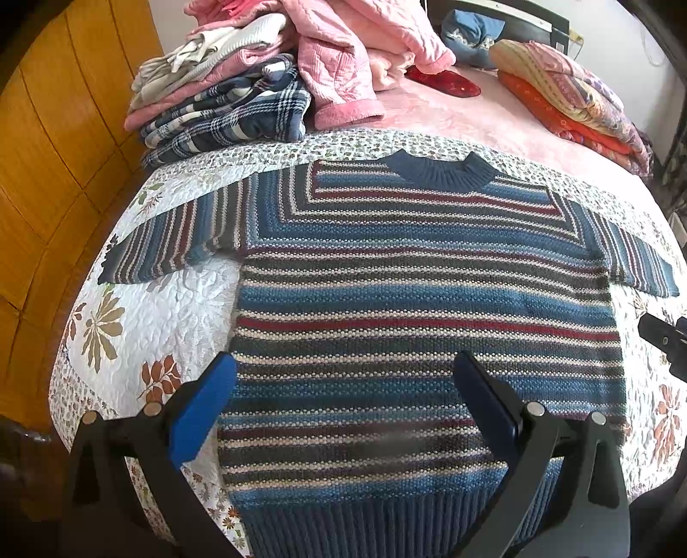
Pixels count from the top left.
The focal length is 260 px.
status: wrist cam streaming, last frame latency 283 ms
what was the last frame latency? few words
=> 283 ms
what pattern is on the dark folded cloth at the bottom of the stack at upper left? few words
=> Plaid, with white lines
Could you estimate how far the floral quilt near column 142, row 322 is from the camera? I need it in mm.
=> 294
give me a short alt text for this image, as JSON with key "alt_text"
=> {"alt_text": "Sweater laid flat on a bed with folded bedding and clothes behind it, seen between black gripper fingers"}
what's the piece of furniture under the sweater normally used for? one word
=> Sleeping
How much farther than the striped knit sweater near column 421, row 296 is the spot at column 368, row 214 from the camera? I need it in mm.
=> 74
